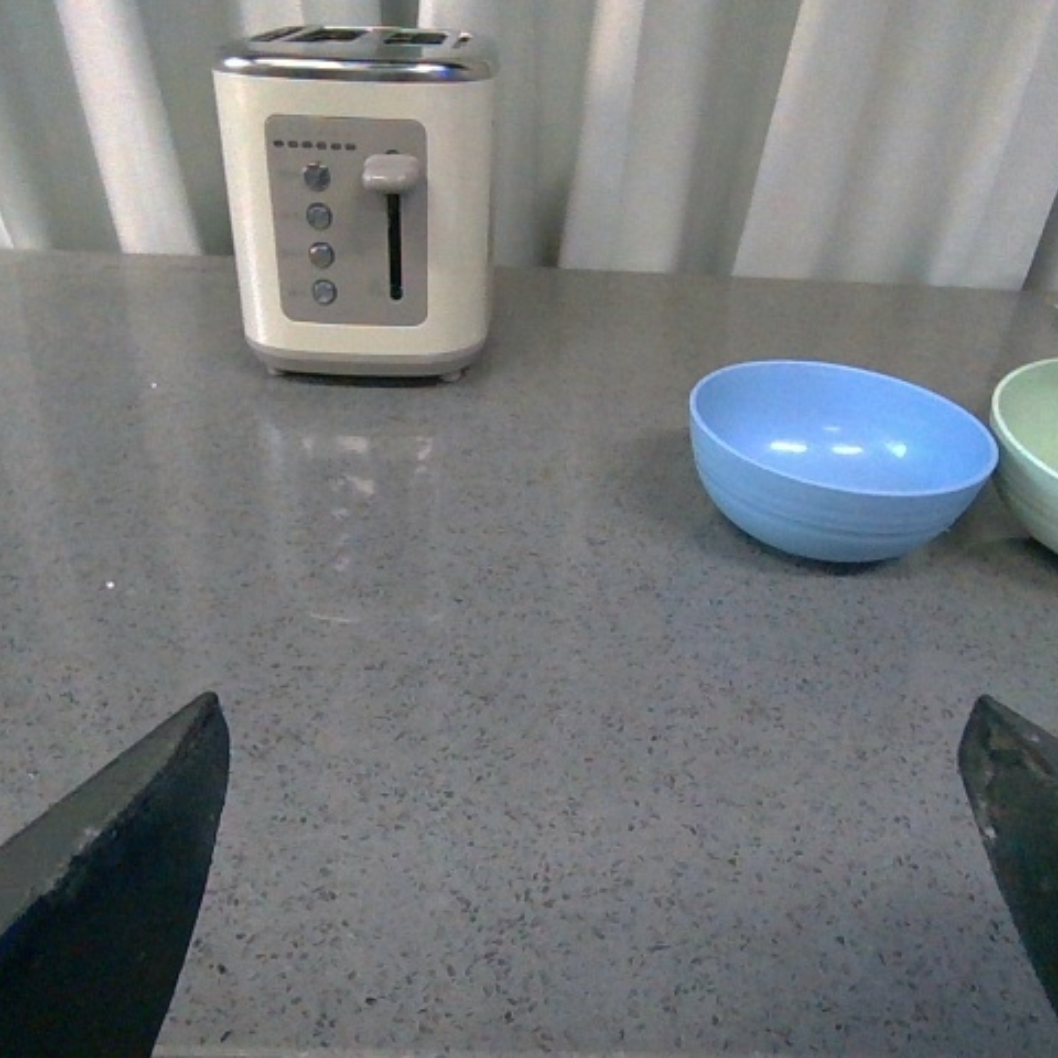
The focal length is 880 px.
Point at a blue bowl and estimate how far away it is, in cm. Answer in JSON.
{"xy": [840, 463], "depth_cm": 44.3}
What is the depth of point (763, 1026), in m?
0.218
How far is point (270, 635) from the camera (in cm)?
33.9
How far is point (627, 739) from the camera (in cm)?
29.9
